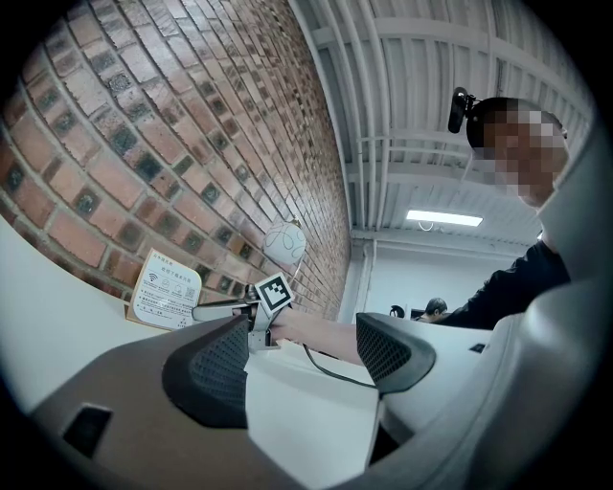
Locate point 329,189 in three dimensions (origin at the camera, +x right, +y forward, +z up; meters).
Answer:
(0.224, 1.191, 0.453)

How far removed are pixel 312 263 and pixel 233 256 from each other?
2.212 feet

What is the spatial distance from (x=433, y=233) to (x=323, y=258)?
9.224ft

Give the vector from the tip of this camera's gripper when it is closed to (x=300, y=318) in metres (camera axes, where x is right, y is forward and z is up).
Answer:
(-0.013, 0.161, -0.102)

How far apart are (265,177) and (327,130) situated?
941mm

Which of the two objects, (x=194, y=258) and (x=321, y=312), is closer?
(x=194, y=258)

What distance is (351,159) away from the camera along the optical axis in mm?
1985

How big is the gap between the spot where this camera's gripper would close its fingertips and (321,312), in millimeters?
1502

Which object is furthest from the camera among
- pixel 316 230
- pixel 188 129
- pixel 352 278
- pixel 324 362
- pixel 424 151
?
pixel 352 278

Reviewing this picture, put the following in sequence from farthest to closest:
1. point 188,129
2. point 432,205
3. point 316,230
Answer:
point 432,205 > point 316,230 > point 188,129

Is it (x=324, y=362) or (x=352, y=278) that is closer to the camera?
(x=324, y=362)

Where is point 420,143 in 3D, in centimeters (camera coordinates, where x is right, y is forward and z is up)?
(152.6, 133.5, 127.7)

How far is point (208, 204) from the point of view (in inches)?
12.39

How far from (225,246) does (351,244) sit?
3.186 metres

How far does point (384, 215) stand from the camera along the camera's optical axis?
277.9 centimetres

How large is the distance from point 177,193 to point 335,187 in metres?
1.360

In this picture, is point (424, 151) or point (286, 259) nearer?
point (286, 259)

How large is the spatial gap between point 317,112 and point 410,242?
9.218 feet

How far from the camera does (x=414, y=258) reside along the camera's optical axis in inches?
107.69

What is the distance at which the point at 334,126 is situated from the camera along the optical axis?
3.853 feet

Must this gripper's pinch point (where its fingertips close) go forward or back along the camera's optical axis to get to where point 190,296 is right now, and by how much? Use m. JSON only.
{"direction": "forward", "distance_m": 0.112}

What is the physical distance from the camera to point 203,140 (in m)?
0.264

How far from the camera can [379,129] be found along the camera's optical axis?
118.7cm

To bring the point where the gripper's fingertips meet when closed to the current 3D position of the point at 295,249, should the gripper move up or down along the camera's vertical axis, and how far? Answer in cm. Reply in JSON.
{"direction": "up", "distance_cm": 3.1}

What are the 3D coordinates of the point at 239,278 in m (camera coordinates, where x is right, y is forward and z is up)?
(-0.202, 0.434, -0.121)

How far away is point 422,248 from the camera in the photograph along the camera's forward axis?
8.254 ft

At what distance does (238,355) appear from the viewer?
2.68 inches
